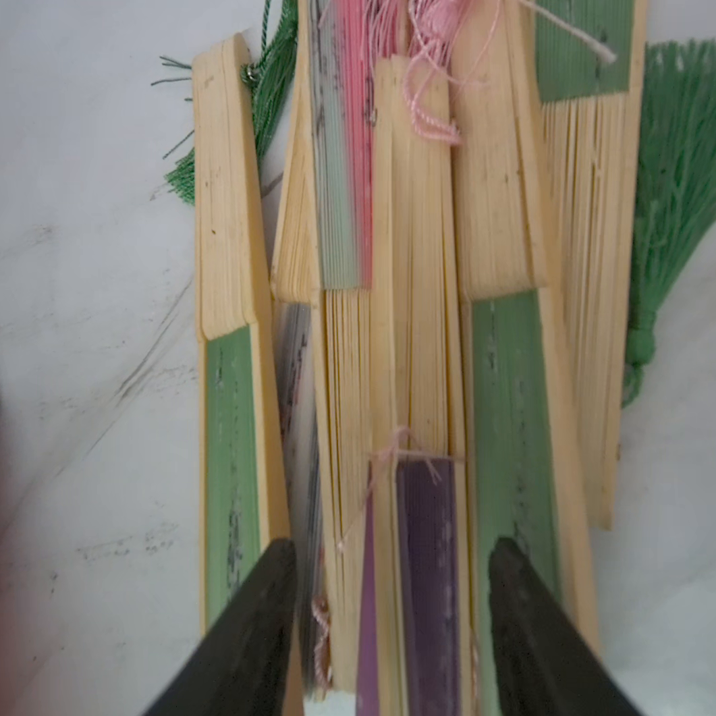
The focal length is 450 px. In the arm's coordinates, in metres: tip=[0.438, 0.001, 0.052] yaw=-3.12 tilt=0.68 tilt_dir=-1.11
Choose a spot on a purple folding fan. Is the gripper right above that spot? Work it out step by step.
Purple folding fan: at (429, 517)
Where the gripper would land: (406, 553)
Error right in the picture ≈ 0.005 m
Error up in the picture ≈ 0.007 m
Picture right, in the arm's axes = (cos(yaw), sin(yaw)) = (cos(-3.12), sin(-3.12)) = (-1.000, -0.022)
Picture up, in the arm's axes = (-sin(yaw), cos(yaw)) = (0.022, -1.000)
Move = error right * picture right + error up * picture up = 0.005 * (-1.000, -0.022) + 0.007 * (0.022, -1.000) = (-0.005, -0.007) m
Goal = tip + move = (0.438, 0.001) + (-0.005, -0.007) = (0.433, -0.006) m
Distance to move = sqrt((-0.005)^2 + (-0.007)^2) = 0.009 m
Lined up (within 0.02 m)? 0.009 < 0.02, so yes
